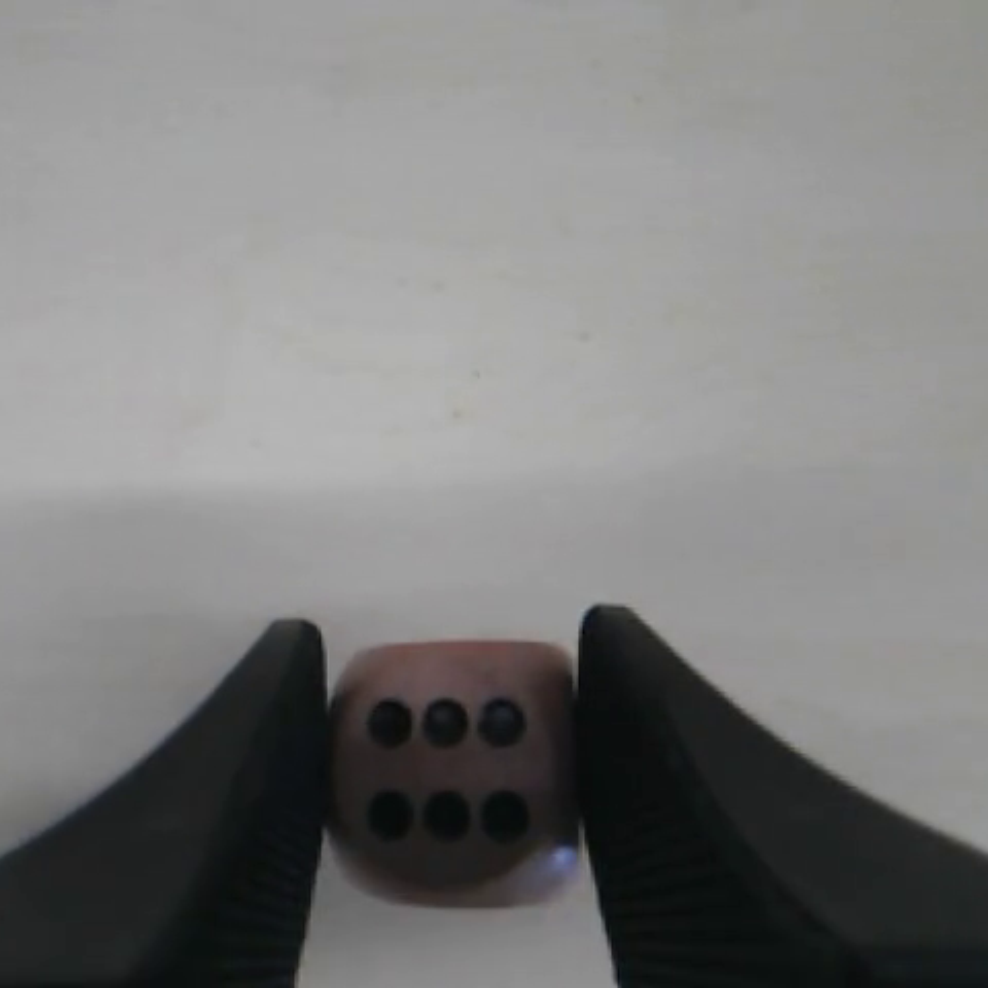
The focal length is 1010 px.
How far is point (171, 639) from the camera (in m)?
0.20
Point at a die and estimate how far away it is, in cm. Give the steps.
Pixel: (449, 731)
Opposite edges: (454, 641), (454, 906)
Apparent span = 906 - 641 = 265 px
Physical span ≈ 2.8 cm
Depth = focal length * physical span / apparent span = 1010 * 2.8 / 265 = 10.7 cm
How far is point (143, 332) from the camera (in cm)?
19.8
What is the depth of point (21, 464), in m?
0.19
